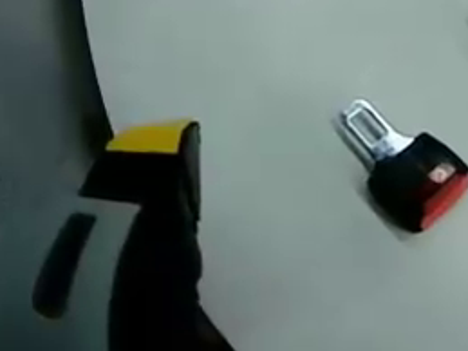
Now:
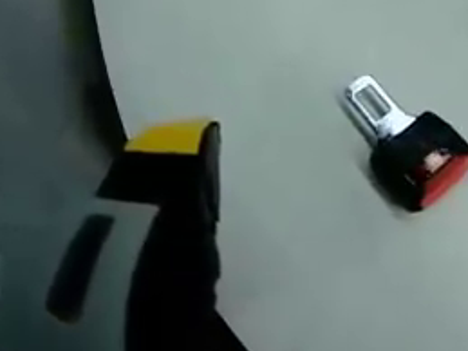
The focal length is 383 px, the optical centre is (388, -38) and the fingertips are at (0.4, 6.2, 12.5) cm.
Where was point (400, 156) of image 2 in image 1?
[398, 178]
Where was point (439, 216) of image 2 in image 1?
[440, 236]
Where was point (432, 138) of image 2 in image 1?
[430, 159]
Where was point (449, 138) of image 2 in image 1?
[446, 158]
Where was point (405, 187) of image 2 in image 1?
[404, 208]
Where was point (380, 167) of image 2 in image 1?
[378, 190]
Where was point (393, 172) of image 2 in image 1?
[391, 195]
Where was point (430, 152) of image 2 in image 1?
[428, 173]
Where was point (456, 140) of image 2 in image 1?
[453, 160]
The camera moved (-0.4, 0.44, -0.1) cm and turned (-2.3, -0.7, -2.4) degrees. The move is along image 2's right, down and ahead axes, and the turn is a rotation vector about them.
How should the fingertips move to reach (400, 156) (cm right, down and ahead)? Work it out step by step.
Same point in image 1: (398, 178)
Lens distortion: too large to triangulate
Depth ~ 19.1 cm
Right of the camera ~ 0.7 cm
Down from the camera ~ 10.6 cm
From the fingertips = (right, down, depth) - fingertips = (0.7, 10.6, 19.1) - (0.4, 6.2, 12.5) = (0.3, 4.4, 6.6) cm
Between the fingers? no
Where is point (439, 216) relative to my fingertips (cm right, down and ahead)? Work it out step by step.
Same point in image 1: (440, 236)
Lens distortion: too large to triangulate
Depth ~ 19.0 cm
Right of the camera ~ 3.1 cm
Down from the camera ~ 15.0 cm
From the fingertips = (right, down, depth) - fingertips = (3.1, 15.0, 19.0) - (0.4, 6.2, 12.5) = (2.7, 8.8, 6.5) cm
Between the fingers? no
